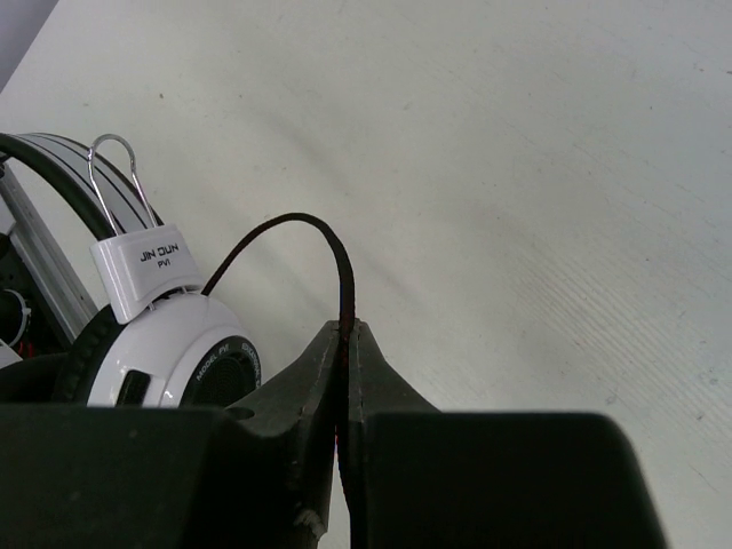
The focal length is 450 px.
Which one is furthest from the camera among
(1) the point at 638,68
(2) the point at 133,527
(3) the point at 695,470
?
(1) the point at 638,68

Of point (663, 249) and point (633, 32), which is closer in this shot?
point (663, 249)

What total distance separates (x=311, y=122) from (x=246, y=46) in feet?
0.389

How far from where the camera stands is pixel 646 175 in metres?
0.286

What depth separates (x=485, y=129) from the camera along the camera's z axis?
330mm

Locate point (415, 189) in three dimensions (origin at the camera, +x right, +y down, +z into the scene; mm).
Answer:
(38, -71, 346)

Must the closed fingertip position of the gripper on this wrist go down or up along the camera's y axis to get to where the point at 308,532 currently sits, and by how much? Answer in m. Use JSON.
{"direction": "down", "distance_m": 0.023}

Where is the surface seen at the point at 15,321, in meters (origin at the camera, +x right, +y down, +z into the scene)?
(-0.380, 0.044, 0.479)

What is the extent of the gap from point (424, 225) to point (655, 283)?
0.513ft

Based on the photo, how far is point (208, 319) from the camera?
204 millimetres

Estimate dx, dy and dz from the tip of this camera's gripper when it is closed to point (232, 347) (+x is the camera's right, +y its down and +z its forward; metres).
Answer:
(-0.057, 0.014, 0.061)

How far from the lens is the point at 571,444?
0.033 m

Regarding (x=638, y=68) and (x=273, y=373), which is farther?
(x=273, y=373)

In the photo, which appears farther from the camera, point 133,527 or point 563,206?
point 563,206

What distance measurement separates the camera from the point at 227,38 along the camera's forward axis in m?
0.441

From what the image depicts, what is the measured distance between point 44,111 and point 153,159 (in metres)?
0.213

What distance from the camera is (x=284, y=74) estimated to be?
40.8 centimetres

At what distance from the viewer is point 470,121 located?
13.20 inches

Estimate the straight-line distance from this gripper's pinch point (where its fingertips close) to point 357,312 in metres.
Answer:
0.205

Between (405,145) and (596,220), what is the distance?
0.151 meters

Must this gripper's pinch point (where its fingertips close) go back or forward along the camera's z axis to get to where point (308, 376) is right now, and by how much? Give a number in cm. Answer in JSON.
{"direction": "back", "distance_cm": 5.5}

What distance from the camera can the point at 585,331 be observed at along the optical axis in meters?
0.290

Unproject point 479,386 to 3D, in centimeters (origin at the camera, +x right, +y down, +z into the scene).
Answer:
(7.9, 7.3, 31.2)

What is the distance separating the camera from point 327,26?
1.297ft

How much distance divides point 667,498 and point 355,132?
33.4 cm

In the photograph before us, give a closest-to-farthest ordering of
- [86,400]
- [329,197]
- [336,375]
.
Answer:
[336,375], [86,400], [329,197]

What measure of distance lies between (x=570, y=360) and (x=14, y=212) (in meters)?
0.643
